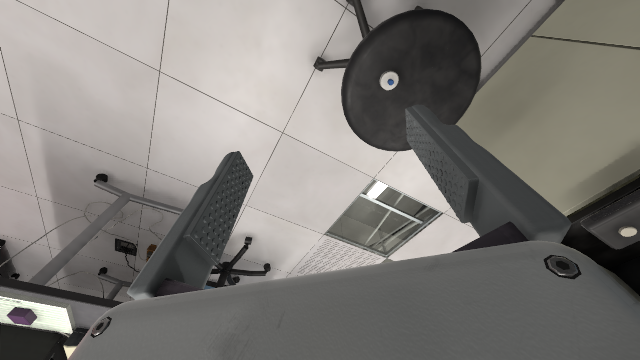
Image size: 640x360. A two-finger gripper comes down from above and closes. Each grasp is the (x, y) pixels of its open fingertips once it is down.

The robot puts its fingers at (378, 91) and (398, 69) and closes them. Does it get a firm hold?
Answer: Yes

